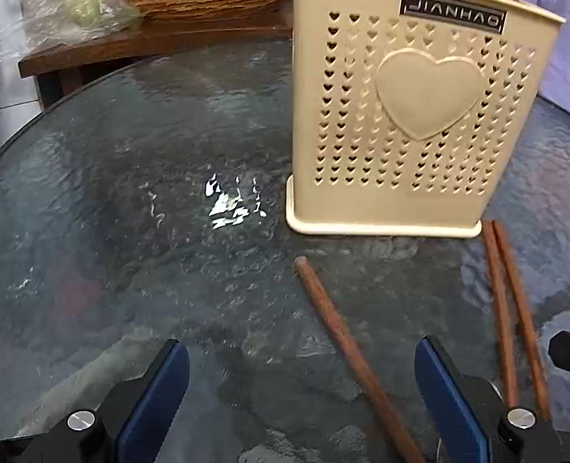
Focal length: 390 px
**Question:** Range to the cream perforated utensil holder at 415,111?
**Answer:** I'd estimate 7.2 inches.

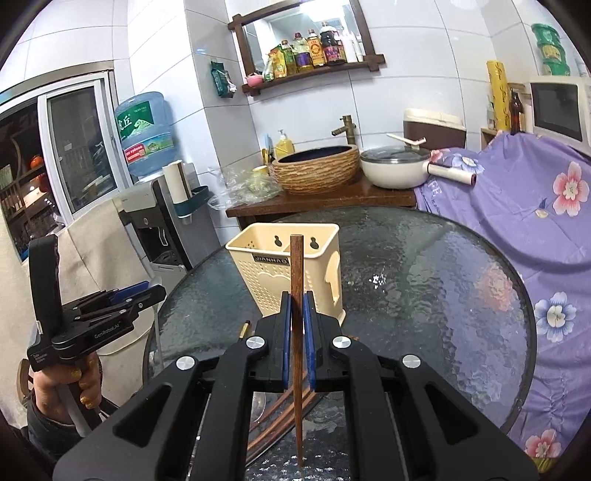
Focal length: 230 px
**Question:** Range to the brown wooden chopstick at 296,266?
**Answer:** I'd estimate 4.6 inches.

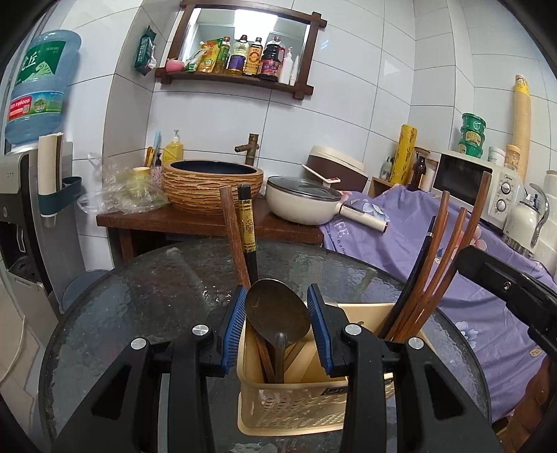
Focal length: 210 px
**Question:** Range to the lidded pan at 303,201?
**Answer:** I'd estimate 26.8 inches.

